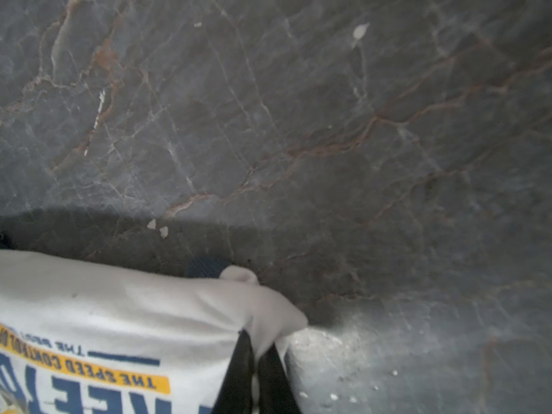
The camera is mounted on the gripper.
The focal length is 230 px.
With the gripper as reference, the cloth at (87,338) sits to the left.
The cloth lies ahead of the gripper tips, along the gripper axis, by 1.5 cm.
